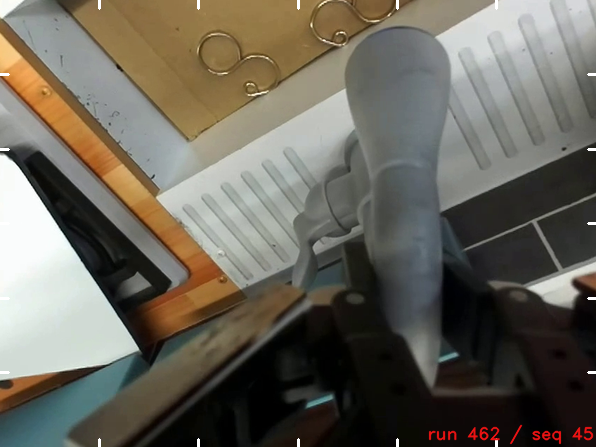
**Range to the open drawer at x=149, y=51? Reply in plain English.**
42.2 cm or so.

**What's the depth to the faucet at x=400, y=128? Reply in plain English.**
17.0 cm from the camera.

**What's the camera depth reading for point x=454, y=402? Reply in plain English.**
I'd estimate 8.8 cm.

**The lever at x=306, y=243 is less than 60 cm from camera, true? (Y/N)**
Y

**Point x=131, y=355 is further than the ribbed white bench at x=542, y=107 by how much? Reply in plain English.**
The gap is 11.8 cm.

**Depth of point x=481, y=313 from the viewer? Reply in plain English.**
I'd say 12.1 cm.

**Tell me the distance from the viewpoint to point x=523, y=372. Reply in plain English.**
9.2 cm.

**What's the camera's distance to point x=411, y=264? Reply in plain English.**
14.0 cm from the camera.

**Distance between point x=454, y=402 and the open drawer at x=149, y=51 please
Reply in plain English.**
Just about 40.3 cm.

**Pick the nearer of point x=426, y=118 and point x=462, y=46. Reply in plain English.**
It looks like point x=426, y=118 is nearer.

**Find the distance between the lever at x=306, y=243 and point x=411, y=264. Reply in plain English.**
Roughly 17.3 cm in a straight line.

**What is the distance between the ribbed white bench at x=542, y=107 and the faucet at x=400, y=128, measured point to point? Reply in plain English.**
I get 21.0 cm.

